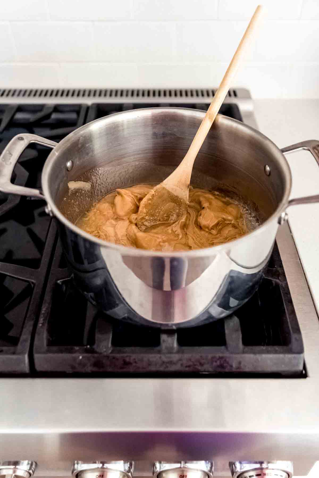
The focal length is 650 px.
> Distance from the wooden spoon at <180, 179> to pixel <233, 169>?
about 6.7 cm
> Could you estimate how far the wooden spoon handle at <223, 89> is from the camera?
about 73.5 cm
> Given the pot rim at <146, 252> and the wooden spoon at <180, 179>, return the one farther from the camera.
the wooden spoon
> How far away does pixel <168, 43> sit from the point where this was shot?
about 97.8 cm
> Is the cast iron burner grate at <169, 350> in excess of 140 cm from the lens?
no
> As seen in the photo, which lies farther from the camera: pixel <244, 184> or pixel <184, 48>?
pixel <184, 48>
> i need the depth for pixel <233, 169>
about 79.2 cm
